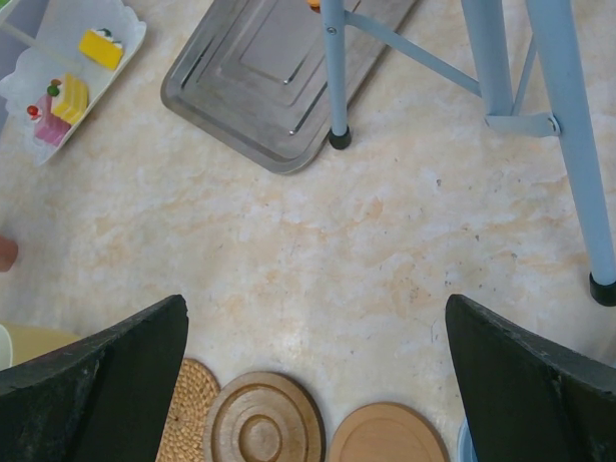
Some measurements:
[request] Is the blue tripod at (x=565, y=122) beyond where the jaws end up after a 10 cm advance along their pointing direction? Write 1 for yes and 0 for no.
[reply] 0
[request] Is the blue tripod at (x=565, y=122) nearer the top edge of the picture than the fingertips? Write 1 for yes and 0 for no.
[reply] 1
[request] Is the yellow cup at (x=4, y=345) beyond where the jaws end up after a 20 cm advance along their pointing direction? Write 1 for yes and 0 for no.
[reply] 0
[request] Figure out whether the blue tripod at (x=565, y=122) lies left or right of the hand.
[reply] right
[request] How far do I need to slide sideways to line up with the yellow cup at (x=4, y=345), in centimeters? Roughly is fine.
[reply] left 30
